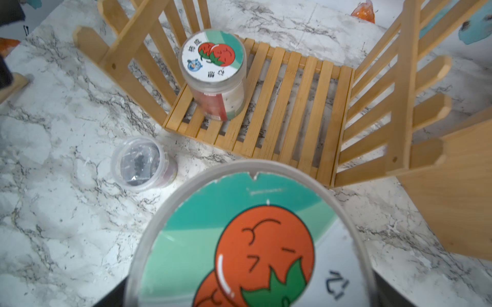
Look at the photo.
| width of the jar near 212,53 in scene | 7.6 centimetres. |
| the jar near 212,53 z-depth | 21.2 centimetres. |
